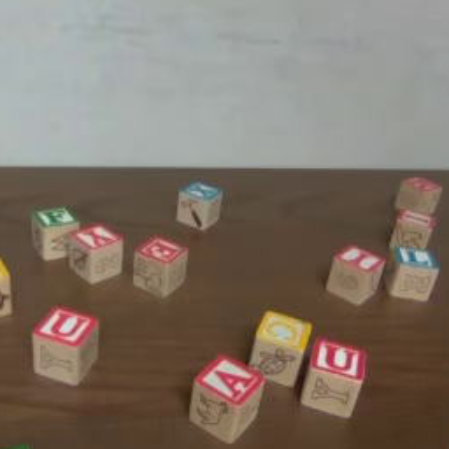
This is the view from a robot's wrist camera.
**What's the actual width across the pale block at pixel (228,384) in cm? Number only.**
4

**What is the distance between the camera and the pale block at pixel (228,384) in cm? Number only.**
31

